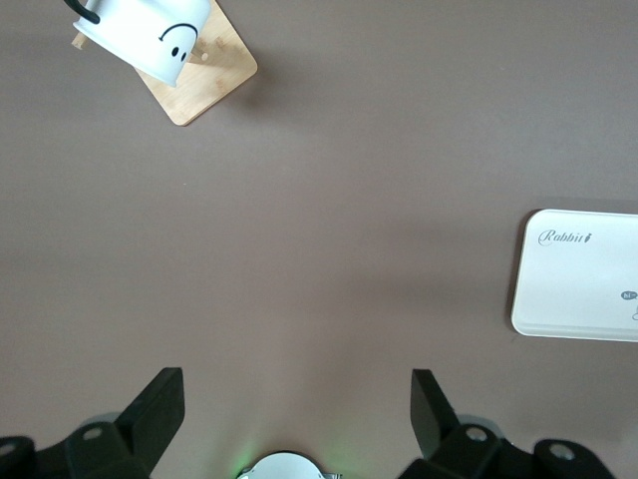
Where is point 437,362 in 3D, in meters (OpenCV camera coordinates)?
(0.205, 0.212, 0.688)

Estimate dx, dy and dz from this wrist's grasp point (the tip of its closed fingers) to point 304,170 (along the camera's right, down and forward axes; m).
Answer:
(-0.018, -0.181, 0.463)

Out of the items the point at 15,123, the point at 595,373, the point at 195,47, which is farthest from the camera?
the point at 595,373

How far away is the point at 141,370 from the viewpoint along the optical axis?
696 millimetres

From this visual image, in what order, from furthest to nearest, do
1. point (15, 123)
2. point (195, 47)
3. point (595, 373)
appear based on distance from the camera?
point (595, 373), point (15, 123), point (195, 47)

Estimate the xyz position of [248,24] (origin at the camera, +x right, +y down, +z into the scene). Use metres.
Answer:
(-0.112, -0.335, 0.587)

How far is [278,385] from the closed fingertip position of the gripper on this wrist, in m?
0.573

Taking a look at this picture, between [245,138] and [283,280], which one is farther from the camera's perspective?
[283,280]

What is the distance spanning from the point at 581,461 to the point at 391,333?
59.9 centimetres

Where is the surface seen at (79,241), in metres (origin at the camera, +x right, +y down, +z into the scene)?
(-0.413, -0.003, 0.652)

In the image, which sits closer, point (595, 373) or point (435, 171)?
point (435, 171)

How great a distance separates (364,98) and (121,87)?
38.5 centimetres

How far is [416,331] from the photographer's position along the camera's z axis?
67.8cm

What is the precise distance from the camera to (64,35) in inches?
23.30

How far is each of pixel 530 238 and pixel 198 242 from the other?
55.6 cm

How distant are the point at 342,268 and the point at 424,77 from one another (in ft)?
1.088

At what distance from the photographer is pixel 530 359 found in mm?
685

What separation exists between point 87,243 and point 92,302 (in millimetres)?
105

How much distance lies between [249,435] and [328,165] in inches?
20.29

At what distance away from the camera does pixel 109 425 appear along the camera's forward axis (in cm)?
11.0

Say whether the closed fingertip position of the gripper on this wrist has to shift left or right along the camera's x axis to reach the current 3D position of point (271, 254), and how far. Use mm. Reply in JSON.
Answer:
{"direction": "left", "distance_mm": 75}

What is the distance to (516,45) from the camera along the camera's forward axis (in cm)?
58.9

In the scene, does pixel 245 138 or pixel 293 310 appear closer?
pixel 245 138

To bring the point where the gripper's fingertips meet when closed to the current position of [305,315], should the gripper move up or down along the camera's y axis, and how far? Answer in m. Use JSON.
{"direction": "down", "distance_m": 0.063}

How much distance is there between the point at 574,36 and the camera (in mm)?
586

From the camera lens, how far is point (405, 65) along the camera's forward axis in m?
0.596

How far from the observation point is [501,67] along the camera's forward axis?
59.5 centimetres
